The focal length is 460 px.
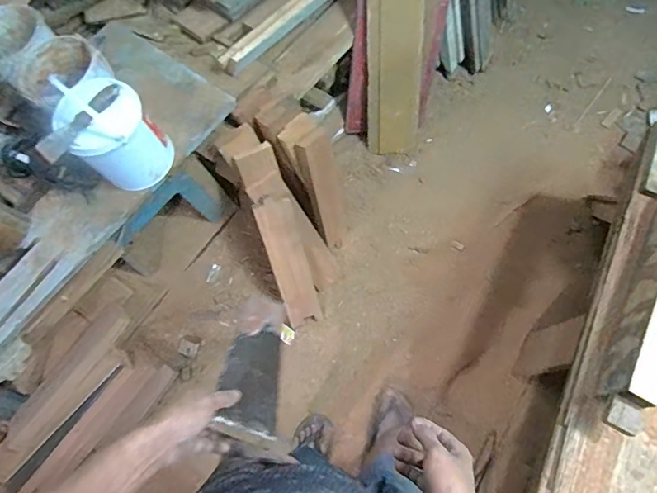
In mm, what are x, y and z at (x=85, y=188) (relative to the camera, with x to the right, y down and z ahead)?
(-587, -141, 1118)

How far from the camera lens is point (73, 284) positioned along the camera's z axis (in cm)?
117.9

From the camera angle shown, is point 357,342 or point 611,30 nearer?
point 357,342

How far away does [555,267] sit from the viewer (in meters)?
1.571

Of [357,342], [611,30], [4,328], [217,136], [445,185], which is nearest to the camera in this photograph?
[4,328]

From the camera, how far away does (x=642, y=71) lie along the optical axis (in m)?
1.856

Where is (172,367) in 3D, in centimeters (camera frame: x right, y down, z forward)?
(-49.3, 38.2, 147.4)

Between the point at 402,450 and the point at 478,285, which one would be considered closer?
the point at 402,450

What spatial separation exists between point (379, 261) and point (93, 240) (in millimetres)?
896

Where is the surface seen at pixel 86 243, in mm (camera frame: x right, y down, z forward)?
(-580, -9, 1113)

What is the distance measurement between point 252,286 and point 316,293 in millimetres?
252

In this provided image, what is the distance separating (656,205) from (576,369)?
40.7 centimetres

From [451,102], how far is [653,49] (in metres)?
0.980

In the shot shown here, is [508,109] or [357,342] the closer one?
[357,342]

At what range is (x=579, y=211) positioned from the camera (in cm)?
162.0

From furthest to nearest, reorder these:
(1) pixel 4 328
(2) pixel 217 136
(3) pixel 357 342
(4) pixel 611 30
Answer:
(4) pixel 611 30 > (3) pixel 357 342 > (2) pixel 217 136 > (1) pixel 4 328

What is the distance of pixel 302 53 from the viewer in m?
1.435

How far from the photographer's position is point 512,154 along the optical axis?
1774 millimetres

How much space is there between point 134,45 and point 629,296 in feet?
4.509

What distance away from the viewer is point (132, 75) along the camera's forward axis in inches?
47.16

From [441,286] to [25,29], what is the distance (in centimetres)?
142.0

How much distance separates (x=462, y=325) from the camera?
1524mm

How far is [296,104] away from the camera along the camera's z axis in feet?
4.535
